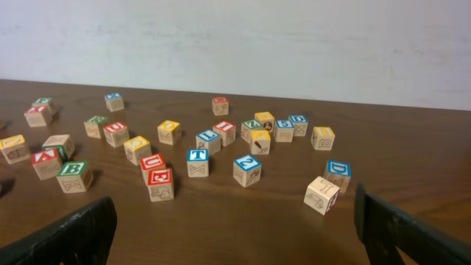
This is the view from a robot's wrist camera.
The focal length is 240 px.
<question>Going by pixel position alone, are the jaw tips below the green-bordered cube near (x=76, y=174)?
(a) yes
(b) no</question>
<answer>(a) yes</answer>
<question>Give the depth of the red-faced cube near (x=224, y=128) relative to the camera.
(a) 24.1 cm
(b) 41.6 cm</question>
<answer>(b) 41.6 cm</answer>
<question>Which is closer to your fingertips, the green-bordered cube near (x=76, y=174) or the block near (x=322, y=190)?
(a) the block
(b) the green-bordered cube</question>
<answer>(a) the block</answer>
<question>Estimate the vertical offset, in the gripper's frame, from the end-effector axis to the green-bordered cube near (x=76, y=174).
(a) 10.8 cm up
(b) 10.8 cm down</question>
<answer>(b) 10.8 cm down</answer>
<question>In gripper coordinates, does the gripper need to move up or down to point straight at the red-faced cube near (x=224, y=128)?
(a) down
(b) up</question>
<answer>(a) down</answer>
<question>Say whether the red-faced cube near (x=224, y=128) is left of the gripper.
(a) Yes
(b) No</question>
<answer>(a) Yes</answer>
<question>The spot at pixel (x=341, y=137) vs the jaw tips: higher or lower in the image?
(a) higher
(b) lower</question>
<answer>(a) higher</answer>
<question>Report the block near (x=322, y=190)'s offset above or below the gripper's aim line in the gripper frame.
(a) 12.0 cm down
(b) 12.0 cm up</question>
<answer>(a) 12.0 cm down</answer>
